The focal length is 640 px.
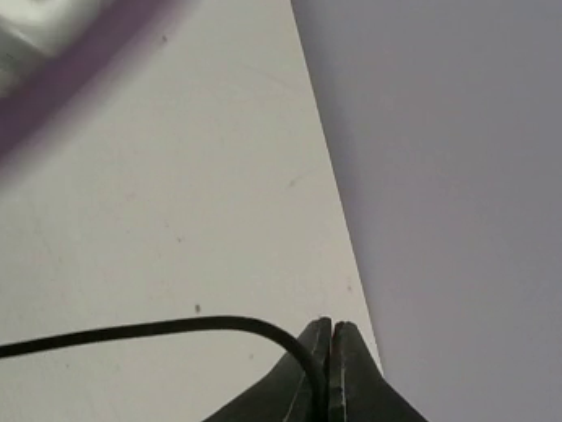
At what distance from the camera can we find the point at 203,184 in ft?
1.717

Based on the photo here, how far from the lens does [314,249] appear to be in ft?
2.033

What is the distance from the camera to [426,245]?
61.9 centimetres

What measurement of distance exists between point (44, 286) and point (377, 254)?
1.141 feet

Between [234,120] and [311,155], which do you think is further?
[311,155]

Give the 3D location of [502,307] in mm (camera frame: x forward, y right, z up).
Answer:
(587, 213, -93)

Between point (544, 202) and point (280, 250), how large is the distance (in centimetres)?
23.9

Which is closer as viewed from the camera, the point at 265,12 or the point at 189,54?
the point at 189,54

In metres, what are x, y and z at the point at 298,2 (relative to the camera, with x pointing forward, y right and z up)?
(0.627, 0.018, 0.198)

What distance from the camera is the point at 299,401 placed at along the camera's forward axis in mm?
93

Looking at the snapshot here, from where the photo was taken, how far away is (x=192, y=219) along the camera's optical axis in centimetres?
51.0

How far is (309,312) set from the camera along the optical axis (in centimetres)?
60.8

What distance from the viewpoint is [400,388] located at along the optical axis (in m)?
0.696

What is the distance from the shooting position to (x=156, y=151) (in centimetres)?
49.1

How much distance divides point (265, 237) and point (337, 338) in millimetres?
440

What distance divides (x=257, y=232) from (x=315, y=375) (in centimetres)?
45.9

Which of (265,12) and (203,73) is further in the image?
(265,12)
